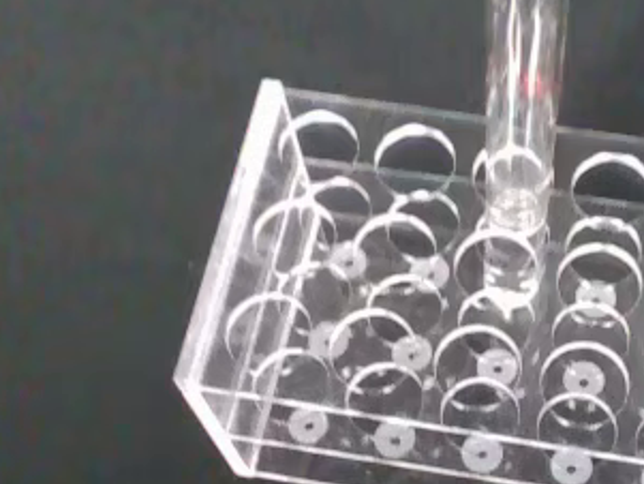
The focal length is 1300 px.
Give me the range from the camera to the spot at (26, 470).
It's 14.3 in away.

Checking: how far is the spot at (463, 221) from my camera right now?
It's roughly 13.2 in from the lens.

In this picture, how far from the camera is the spot at (604, 455)?
It's about 12.8 in away.

How much distance separates the camera from the spot at (93, 388)?
It's roughly 14.6 in from the lens.

Depth-wise, which is further back, the spot at (503, 86) or the spot at (16, 300)?
Looks like the spot at (16, 300).

In this picture, how far from the camera is the spot at (88, 275)?
Around 15.3 in.

Please estimate how far the spot at (604, 455) lies from the spot at (503, 86).
approx 4.3 in

